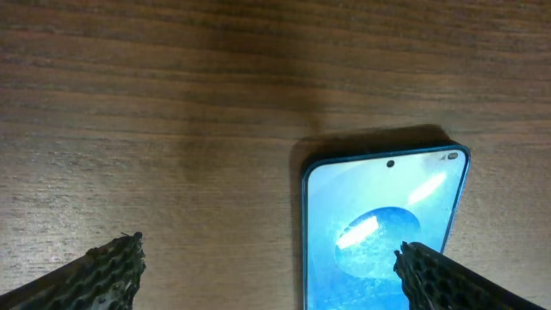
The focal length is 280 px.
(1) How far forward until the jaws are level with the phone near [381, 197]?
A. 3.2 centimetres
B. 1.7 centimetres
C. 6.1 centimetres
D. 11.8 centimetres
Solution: A.
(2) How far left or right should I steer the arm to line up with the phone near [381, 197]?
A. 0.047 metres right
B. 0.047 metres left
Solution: A.
